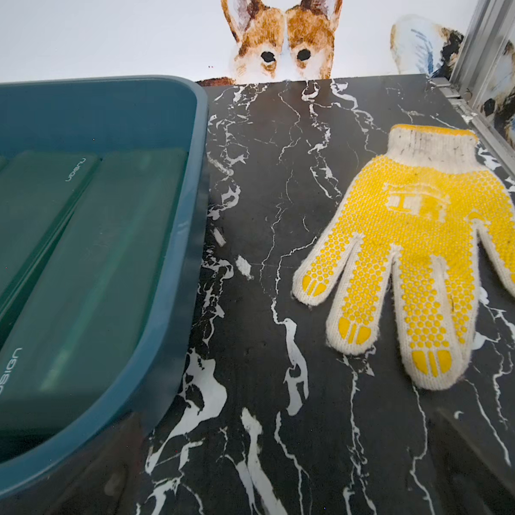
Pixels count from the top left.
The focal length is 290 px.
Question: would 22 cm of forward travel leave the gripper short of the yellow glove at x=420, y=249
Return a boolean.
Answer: false

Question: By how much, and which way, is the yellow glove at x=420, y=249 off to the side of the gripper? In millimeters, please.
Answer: 92 mm to the right

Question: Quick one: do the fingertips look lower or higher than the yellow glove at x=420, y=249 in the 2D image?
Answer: lower

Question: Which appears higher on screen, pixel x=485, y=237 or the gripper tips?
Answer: pixel x=485, y=237

